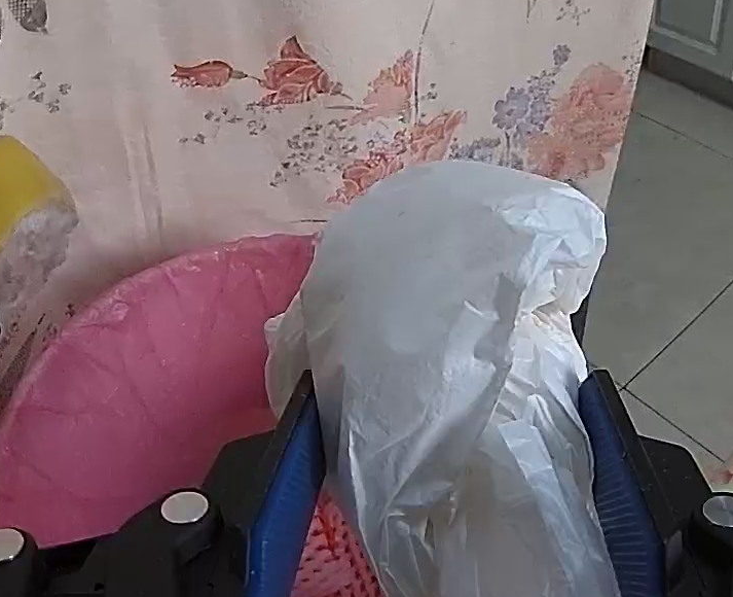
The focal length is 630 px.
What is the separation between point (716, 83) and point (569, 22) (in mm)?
1448

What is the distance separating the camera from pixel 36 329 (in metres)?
0.329

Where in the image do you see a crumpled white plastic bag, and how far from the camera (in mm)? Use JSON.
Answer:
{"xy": [461, 398], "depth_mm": 97}

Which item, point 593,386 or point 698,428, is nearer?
point 593,386

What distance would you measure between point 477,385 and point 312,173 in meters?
0.322

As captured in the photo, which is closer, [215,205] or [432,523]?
[432,523]

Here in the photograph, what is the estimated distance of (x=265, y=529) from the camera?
81mm

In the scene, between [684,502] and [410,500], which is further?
[410,500]

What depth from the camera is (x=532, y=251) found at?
0.318 ft

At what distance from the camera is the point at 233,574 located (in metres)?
0.073

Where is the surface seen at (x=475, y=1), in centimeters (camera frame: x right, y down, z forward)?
(7.1, -20.3, 39.8)

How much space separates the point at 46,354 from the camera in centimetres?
27.9

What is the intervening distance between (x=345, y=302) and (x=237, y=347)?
25.9cm

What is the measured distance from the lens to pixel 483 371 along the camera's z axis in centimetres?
9.6

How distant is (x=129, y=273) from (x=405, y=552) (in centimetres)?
31.8

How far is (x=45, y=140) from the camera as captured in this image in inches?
11.82

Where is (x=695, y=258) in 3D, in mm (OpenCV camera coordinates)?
(682, -73, 1197)

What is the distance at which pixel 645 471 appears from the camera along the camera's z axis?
3.31 inches
